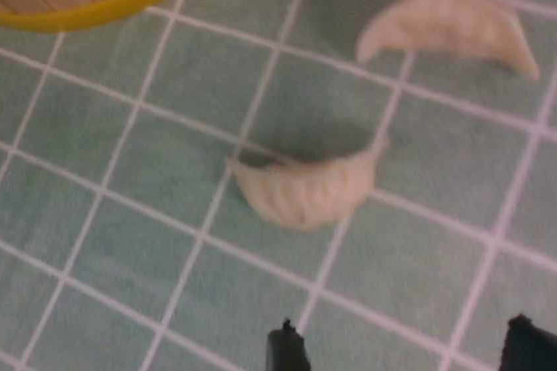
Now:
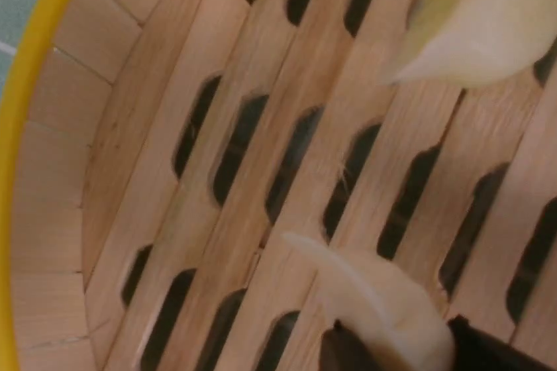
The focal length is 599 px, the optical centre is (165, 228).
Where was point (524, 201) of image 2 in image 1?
out of view
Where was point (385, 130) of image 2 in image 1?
out of view
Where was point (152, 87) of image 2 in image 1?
out of view
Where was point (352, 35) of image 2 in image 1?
out of view
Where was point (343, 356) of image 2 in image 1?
on the gripper
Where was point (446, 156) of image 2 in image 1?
out of view
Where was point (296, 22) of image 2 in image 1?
out of view
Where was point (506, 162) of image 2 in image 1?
out of view
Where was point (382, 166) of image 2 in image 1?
out of view
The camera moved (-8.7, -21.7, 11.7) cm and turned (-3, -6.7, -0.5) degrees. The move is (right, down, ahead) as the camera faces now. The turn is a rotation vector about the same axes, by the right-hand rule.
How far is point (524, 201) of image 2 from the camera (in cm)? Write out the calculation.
Same point in image 1: out of view, so can't triangulate
Estimated depth: about 13.5 cm
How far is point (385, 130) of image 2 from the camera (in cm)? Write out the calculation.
Same point in image 1: out of view, so can't triangulate
Estimated depth: about 14.9 cm
